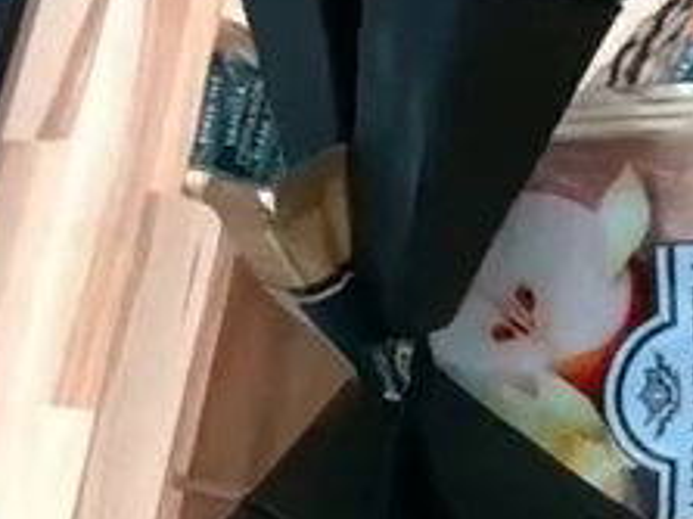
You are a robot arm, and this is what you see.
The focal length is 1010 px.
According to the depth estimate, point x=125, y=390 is 0.387 m from the camera.
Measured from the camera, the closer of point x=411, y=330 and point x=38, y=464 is point x=411, y=330.
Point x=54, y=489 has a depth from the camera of 0.383 m.
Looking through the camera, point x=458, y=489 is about 0.079 m away.
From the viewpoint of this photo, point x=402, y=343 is 0.103 m away.
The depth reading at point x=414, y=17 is 0.086 m.
